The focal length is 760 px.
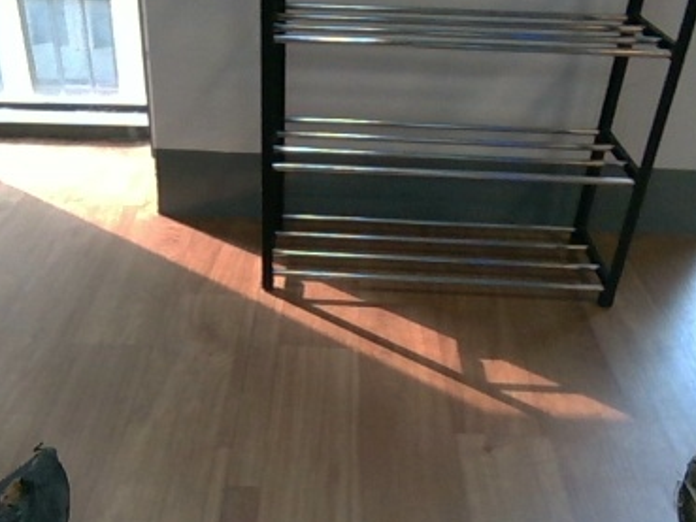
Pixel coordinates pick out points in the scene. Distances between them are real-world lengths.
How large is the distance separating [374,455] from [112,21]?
1205mm

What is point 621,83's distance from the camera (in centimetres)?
119.1

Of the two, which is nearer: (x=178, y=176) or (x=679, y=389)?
(x=679, y=389)

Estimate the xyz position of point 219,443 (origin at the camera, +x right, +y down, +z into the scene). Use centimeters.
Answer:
(-13.8, 19.6, 78.9)

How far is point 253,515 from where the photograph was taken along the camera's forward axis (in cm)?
71.0

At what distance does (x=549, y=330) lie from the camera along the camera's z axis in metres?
1.003

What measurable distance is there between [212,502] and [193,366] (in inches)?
8.55

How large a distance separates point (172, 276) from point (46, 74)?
823 mm

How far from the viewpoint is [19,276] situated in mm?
1075

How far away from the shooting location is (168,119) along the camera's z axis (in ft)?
3.968

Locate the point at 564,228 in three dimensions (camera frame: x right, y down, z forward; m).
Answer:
(0.361, -0.052, 1.294)

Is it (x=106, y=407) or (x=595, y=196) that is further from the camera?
(x=595, y=196)

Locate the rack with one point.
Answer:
[459, 80]

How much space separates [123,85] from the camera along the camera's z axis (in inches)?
65.40

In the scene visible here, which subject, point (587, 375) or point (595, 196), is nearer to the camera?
point (587, 375)

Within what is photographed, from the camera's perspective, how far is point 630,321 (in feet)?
3.389

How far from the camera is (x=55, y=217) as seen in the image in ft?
4.072

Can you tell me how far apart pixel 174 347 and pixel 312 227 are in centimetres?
40.7
